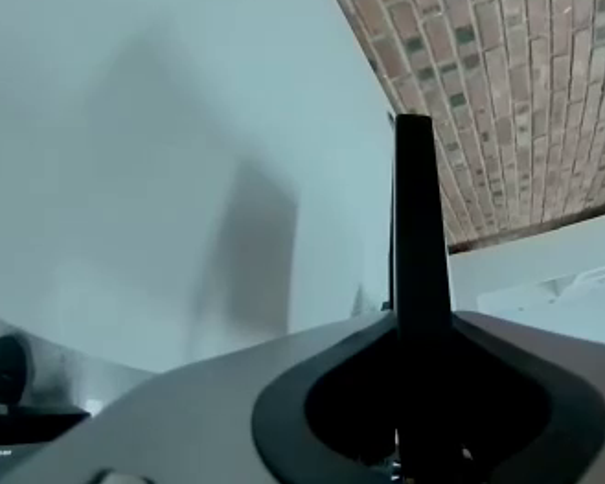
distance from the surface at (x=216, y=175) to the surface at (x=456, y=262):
1.384 metres
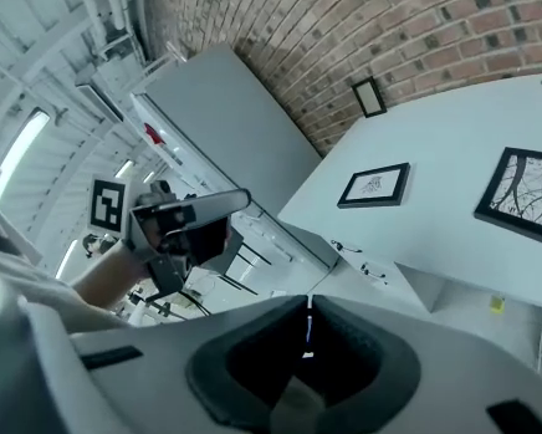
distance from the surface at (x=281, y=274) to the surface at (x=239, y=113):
1.333 metres
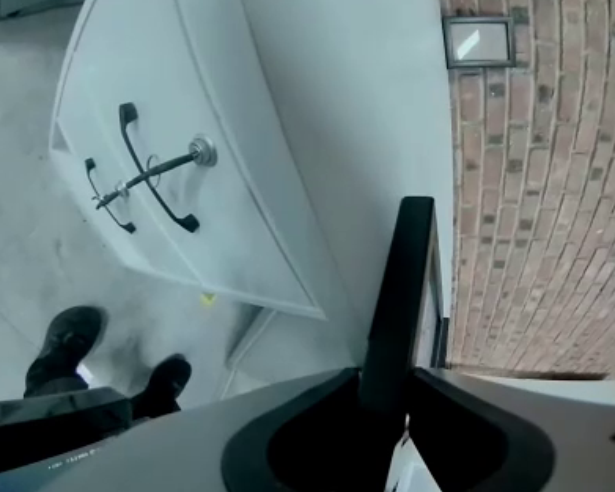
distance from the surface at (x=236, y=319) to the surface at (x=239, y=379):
0.229 metres
